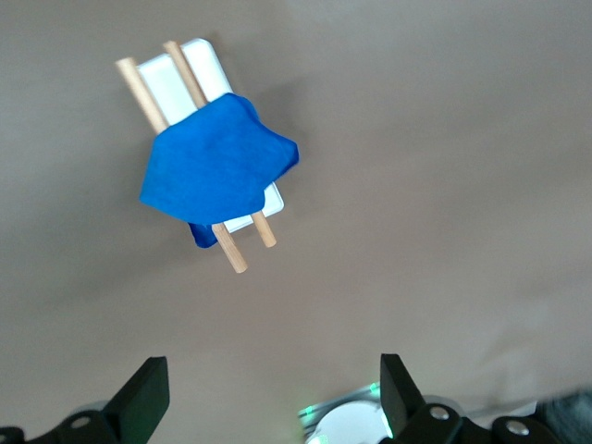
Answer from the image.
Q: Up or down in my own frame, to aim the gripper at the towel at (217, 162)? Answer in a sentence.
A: In the gripper's own frame, the vertical direction toward the towel at (217, 162) is up.
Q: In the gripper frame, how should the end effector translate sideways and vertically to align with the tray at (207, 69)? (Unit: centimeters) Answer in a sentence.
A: Aligning the claw with the tray at (207, 69) in the gripper's own frame takes 10.1 cm to the left and 22.7 cm up.
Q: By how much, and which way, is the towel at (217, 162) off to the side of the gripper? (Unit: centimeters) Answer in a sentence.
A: The off-center distance of the towel at (217, 162) from the gripper centerline is 7.0 cm to the left.
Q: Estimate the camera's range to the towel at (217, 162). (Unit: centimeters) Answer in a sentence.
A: The depth of the towel at (217, 162) is 35.5 cm.
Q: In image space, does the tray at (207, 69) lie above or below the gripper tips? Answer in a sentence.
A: In the image, the tray at (207, 69) is above the gripper tips.
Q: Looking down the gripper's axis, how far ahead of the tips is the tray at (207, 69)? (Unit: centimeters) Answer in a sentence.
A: Along where the gripper points, the separation between its tips and the tray at (207, 69) is 28.8 cm.
